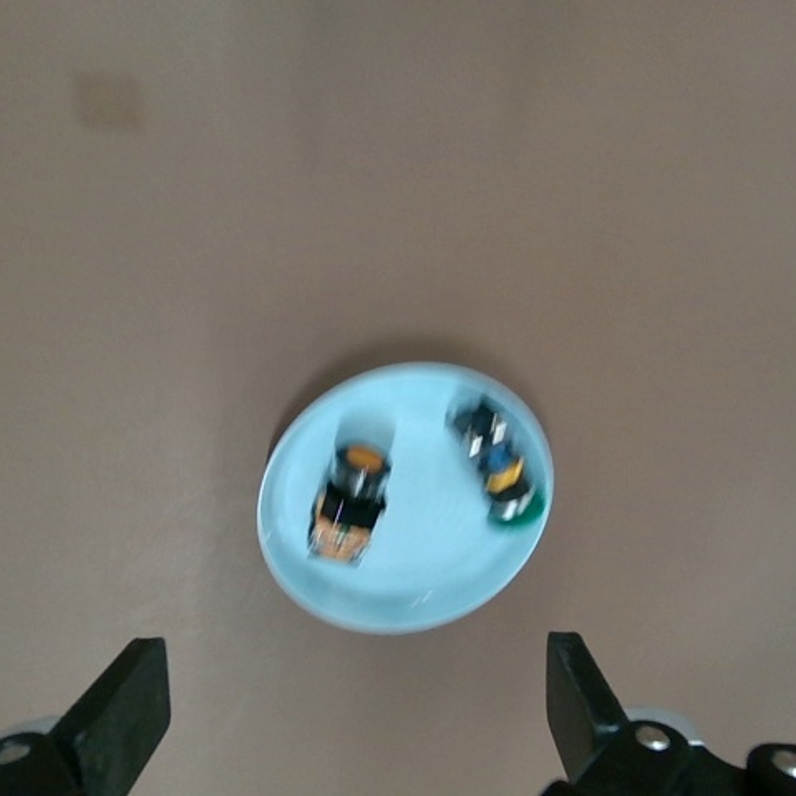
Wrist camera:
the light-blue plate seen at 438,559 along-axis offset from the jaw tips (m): 0.263
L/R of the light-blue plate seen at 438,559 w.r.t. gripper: right
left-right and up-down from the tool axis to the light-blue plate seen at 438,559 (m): 0.035 to the right and 0.065 down
